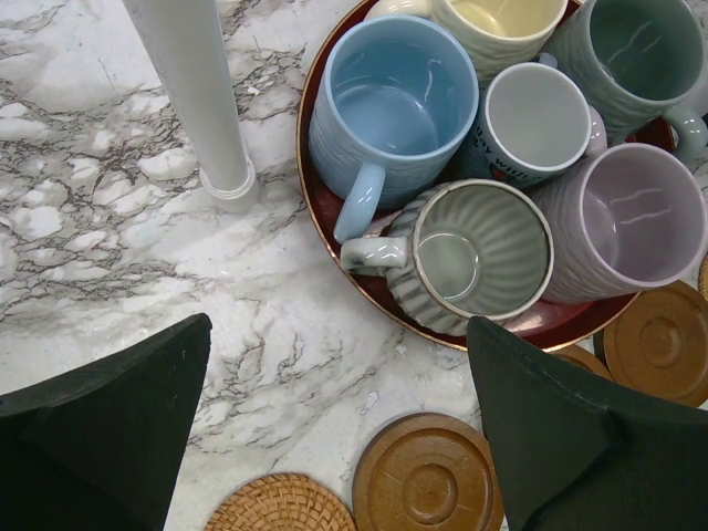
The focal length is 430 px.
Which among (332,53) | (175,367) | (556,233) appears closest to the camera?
(175,367)

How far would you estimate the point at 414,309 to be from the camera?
268 mm

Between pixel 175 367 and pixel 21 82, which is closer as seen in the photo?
pixel 175 367

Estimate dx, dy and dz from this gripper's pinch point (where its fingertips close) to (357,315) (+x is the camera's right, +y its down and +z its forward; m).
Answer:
(0.007, 0.014, 0.168)

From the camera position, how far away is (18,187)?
29.2 centimetres

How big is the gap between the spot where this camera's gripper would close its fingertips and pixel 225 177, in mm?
135

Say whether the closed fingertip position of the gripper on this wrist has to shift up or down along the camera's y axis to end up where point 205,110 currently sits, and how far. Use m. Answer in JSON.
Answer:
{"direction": "up", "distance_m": 0.080}

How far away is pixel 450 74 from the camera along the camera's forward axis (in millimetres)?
272

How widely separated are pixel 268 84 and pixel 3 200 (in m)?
0.199

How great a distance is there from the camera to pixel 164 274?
0.983 feet

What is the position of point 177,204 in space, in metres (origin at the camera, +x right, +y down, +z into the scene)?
(-0.128, -0.047, 0.307)

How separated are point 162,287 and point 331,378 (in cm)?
13.4

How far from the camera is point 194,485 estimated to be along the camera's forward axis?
28.5cm

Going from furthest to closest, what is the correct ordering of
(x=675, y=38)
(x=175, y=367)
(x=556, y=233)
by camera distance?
1. (x=675, y=38)
2. (x=556, y=233)
3. (x=175, y=367)

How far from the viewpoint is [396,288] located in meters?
0.271

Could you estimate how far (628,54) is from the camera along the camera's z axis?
0.318 m

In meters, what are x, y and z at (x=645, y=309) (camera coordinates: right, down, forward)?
(0.231, 0.031, 0.344)

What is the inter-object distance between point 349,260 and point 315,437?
131mm

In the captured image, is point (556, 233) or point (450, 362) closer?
point (556, 233)

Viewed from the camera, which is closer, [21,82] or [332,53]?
[332,53]

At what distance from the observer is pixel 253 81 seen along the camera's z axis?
1.075 ft

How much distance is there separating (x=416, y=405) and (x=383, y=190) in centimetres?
15.6

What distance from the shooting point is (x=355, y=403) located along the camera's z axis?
12.14 inches

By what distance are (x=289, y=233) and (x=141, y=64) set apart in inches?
6.54

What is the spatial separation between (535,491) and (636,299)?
31.2cm

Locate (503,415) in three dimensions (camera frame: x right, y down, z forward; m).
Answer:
(0.038, 0.038, 0.112)

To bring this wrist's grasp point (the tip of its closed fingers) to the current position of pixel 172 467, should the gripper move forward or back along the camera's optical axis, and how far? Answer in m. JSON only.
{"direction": "back", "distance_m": 0.032}
